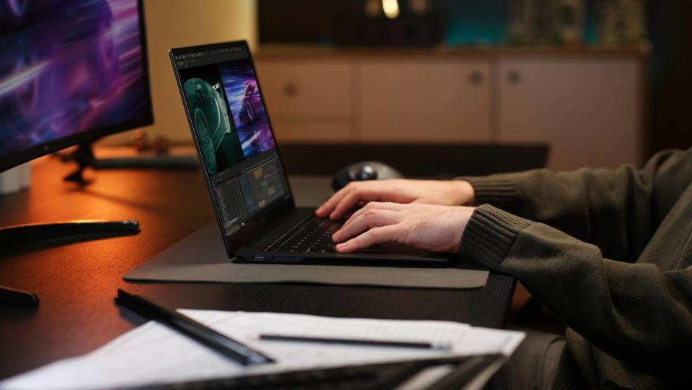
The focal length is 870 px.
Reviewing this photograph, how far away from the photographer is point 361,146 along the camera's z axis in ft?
7.48

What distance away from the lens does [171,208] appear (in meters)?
1.41

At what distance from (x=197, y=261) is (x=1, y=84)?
316mm

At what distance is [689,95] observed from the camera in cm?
387

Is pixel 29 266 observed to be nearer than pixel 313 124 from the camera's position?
Yes

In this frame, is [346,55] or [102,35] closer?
[102,35]

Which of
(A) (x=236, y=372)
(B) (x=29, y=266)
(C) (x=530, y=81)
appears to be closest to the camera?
(A) (x=236, y=372)

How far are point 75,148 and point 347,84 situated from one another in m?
2.07

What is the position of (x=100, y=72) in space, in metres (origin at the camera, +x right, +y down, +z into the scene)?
(-0.38, -0.19, 1.33)

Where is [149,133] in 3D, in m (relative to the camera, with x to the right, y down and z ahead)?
(-0.57, -0.18, 2.52)

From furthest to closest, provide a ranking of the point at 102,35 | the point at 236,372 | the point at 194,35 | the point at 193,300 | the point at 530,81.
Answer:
the point at 530,81, the point at 194,35, the point at 102,35, the point at 193,300, the point at 236,372

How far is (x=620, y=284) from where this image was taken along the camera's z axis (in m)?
0.94

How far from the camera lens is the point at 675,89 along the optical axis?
3906 mm

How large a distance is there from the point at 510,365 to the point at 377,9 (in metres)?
3.10

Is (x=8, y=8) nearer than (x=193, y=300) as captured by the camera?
No

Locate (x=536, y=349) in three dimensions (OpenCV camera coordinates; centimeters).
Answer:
(25, 21, 116)

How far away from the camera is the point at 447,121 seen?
12.3 ft

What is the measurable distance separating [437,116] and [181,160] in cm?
204

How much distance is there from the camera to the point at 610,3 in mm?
3832

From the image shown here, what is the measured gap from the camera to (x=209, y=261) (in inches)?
40.6

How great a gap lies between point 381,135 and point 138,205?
243 cm

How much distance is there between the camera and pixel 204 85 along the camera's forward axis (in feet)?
3.55

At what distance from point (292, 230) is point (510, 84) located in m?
2.66
